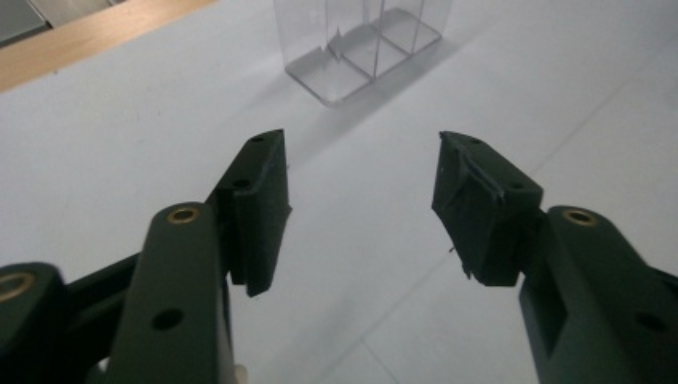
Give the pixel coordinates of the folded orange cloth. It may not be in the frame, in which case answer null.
null

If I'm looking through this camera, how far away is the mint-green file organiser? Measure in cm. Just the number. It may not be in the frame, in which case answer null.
null

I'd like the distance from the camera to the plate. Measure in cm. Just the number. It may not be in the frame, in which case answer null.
null

